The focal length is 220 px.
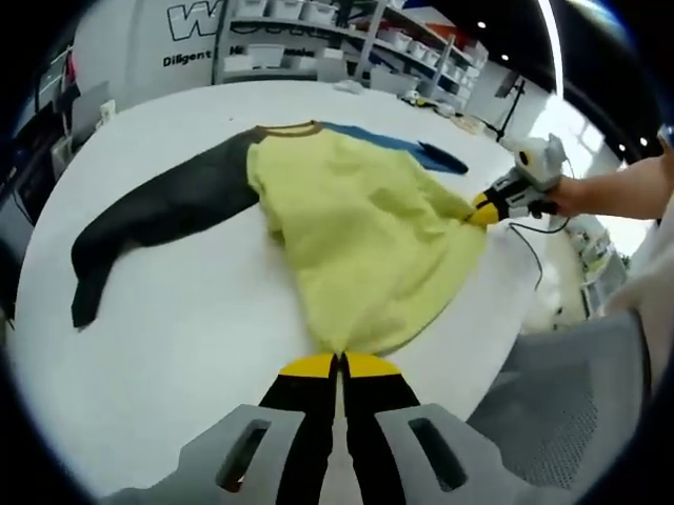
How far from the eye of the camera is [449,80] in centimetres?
302.5

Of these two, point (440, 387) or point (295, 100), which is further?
point (295, 100)

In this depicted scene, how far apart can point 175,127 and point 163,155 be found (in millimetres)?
144

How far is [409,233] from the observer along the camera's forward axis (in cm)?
23.1

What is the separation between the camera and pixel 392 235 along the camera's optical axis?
0.703 feet

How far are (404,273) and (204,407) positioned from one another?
0.193 metres

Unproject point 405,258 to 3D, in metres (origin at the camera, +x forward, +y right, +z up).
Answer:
(0.204, 0.061, -0.006)

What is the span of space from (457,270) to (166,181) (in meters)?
0.372

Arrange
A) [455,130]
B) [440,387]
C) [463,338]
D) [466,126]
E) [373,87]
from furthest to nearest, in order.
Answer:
[373,87]
[466,126]
[455,130]
[463,338]
[440,387]

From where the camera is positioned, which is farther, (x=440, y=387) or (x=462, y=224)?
(x=462, y=224)

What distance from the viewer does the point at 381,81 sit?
118.0 cm

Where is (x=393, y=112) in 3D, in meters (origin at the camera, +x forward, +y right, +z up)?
(0.718, 0.199, 0.533)

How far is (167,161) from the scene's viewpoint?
0.245 meters

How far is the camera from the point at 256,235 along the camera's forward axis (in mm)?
201

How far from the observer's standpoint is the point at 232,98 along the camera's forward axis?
1.640 ft

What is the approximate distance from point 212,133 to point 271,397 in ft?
1.407

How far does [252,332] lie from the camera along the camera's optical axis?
0.473 ft
